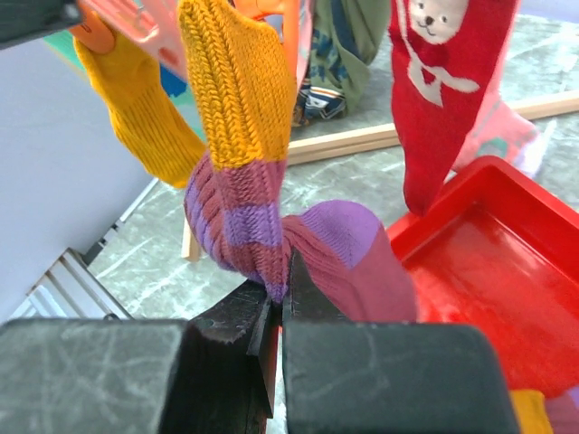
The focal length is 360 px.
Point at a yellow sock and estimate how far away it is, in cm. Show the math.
Pixel: (147, 124)
Opposite edges: (111, 123), (165, 93)
Apparent span = sqrt((165 - 111)^2 + (123 - 93)^2) = 62 px
Real span: about 3.8 cm
Depth = focal length * real span / apparent span = 360 * 3.8 / 62 = 22.1 cm
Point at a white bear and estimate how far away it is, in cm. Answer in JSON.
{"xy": [435, 20], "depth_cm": 18.4}
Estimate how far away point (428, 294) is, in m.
0.406
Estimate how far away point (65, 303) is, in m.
0.537
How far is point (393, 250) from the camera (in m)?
0.388
